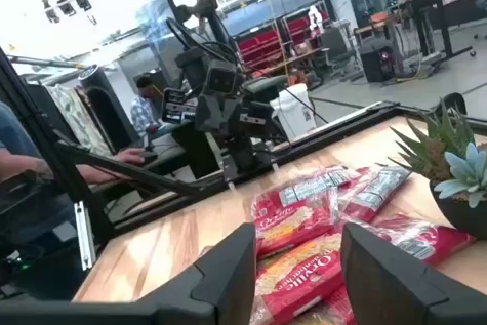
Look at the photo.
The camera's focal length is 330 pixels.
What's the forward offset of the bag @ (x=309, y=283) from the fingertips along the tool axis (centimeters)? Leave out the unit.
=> 16.6
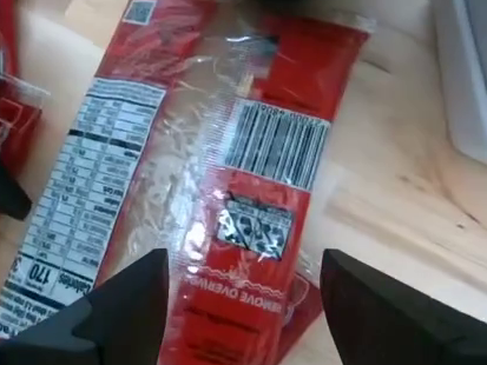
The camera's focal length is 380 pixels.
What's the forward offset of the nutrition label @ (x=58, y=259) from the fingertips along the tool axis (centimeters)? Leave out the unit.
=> 1.7
